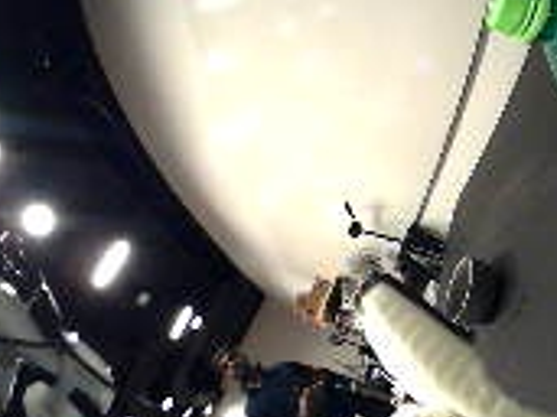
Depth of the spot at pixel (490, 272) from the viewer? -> Looks like 36.4 cm.
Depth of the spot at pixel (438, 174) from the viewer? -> Looks like 97.7 cm.
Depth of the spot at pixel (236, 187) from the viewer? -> Looks like 228.8 cm.
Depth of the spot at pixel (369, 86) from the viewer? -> Looks like 84.9 cm.
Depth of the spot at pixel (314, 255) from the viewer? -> Looks like 254.3 cm.
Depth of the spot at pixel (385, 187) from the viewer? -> Looks like 123.2 cm.
